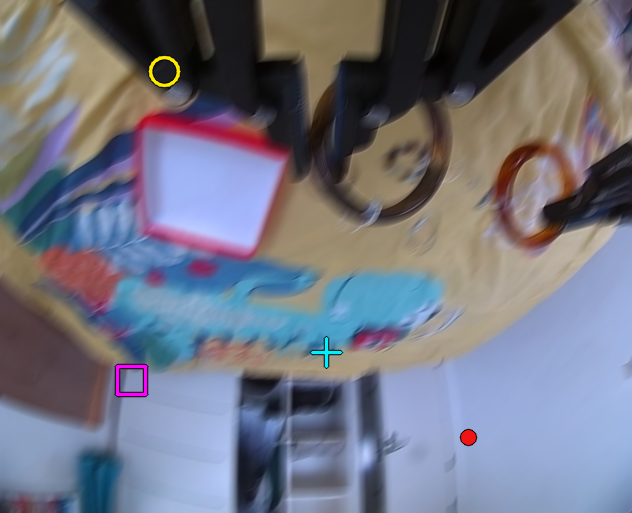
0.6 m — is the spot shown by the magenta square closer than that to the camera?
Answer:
No.
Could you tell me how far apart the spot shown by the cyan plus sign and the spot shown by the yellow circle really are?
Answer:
0.97 m.
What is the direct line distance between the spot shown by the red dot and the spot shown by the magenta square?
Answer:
2.58 m.
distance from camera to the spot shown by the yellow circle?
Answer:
0.05 m.
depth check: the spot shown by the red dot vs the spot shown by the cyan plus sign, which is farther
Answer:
The spot shown by the red dot.
